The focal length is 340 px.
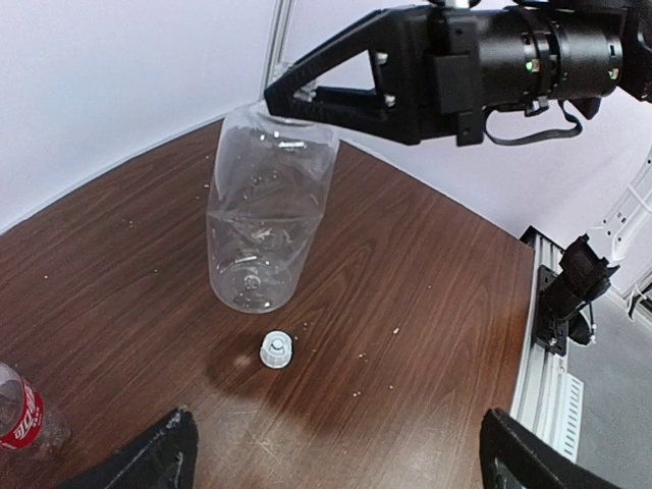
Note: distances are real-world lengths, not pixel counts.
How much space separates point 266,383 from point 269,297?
0.403ft

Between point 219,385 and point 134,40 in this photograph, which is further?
point 134,40

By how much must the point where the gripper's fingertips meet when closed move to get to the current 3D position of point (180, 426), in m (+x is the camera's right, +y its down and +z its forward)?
(-0.046, -0.003, -0.009)

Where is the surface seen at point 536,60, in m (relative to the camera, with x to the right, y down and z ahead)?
(0.100, -0.097, 0.132)

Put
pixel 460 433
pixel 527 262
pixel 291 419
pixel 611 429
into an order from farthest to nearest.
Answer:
pixel 527 262, pixel 611 429, pixel 460 433, pixel 291 419

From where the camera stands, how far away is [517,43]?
0.129 m

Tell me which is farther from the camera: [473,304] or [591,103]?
[473,304]

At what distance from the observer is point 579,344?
18.21 inches

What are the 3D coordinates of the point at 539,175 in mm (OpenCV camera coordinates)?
(416, -161, 602)

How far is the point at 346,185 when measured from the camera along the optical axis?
0.597 m

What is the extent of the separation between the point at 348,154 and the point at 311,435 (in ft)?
1.766

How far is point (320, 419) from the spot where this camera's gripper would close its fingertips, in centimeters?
24.5

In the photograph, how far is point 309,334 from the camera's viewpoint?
37.8cm

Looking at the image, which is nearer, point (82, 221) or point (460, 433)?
point (460, 433)

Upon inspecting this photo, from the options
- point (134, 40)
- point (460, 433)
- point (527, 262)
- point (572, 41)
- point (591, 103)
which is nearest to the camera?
point (572, 41)

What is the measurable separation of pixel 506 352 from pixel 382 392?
0.202 m

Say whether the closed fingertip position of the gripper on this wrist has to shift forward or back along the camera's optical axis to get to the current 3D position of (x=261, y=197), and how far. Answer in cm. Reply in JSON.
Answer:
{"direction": "forward", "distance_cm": 9.8}

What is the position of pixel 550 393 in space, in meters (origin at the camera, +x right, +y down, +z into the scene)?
(0.300, 0.193, 0.387)

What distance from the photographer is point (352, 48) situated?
0.439 ft

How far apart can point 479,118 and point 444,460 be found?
328mm

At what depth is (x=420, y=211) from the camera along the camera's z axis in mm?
599

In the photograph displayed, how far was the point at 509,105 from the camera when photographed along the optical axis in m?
0.157

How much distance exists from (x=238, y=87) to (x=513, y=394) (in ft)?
2.604

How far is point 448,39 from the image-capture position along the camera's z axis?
116 mm

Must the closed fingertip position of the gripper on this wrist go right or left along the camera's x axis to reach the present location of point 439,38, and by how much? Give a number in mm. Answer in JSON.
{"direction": "right", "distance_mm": 43}

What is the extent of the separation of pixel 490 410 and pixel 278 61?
0.846 metres

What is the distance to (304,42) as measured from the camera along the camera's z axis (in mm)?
685
